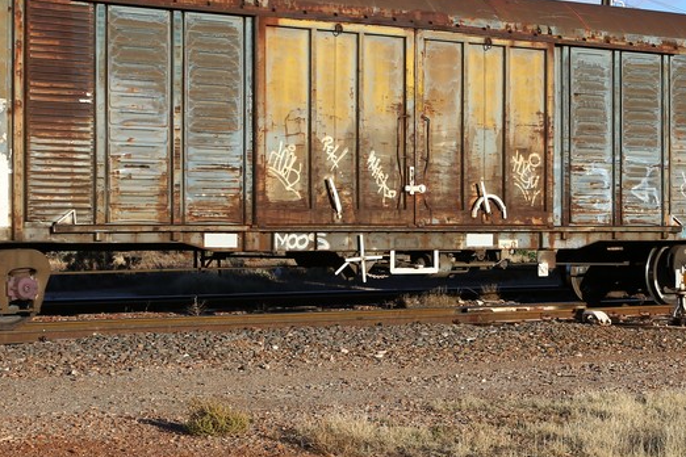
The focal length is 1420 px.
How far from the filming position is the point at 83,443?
918 centimetres

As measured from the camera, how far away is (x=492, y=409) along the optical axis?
1059 cm

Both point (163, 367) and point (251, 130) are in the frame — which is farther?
point (251, 130)

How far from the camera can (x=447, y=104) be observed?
16380 millimetres

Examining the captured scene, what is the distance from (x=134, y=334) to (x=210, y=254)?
1.42 meters

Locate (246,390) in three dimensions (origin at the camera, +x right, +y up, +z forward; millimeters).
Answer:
(-772, -1303, 11475)

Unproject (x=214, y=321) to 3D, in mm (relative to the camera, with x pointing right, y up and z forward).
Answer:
(-1357, -984, 15199)

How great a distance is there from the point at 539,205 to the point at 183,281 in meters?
8.53

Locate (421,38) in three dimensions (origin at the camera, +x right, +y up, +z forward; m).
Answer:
(0.90, 2.17, 16.20)

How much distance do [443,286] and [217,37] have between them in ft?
29.5

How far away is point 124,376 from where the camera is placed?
39.7 ft

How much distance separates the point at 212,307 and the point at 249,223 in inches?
126

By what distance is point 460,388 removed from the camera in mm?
11720

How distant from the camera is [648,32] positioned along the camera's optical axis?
17.9 m

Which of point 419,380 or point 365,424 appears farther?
point 419,380

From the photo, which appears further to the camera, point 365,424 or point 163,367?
point 163,367

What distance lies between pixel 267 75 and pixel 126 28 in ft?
5.30

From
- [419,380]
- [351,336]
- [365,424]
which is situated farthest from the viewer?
[351,336]

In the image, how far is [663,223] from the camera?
18.1 meters

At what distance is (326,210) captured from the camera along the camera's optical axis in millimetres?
15619

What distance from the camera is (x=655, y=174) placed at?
18.0 meters

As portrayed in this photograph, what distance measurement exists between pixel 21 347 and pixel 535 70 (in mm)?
7154

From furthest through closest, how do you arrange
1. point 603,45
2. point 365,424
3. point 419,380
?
point 603,45, point 419,380, point 365,424
